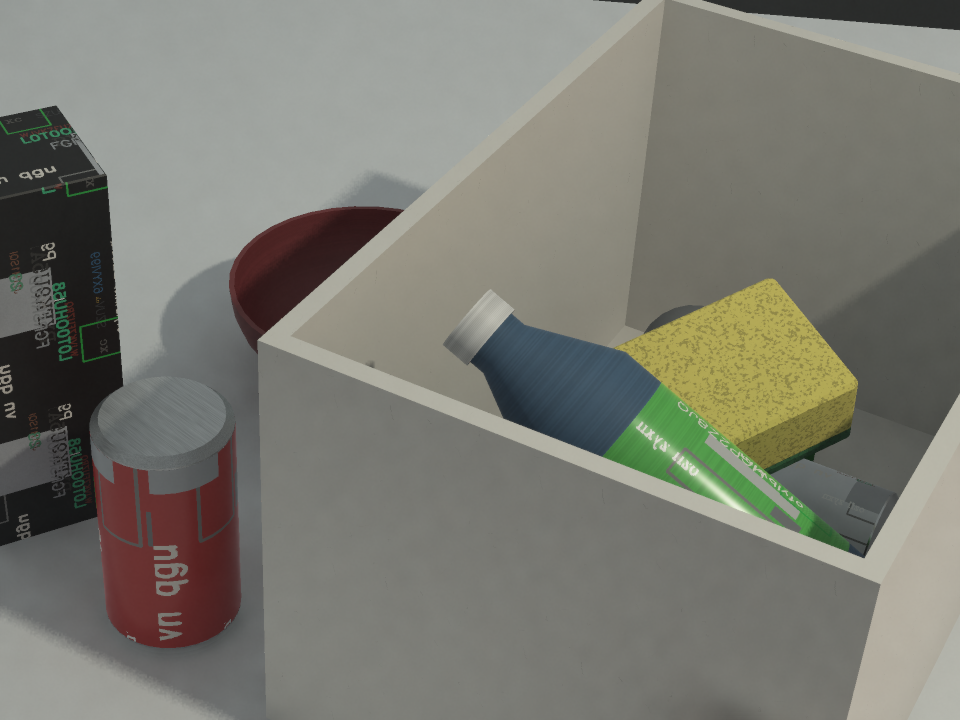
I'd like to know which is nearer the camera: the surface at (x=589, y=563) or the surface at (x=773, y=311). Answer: The surface at (x=589, y=563)
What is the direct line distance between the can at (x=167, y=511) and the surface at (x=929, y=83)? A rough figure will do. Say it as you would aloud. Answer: Forty-four centimetres
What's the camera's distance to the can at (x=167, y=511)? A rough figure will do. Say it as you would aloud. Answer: Eighty-five centimetres
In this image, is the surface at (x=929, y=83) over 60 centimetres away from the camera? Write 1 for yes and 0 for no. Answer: 1
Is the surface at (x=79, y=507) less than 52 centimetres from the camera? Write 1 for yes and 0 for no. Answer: 0
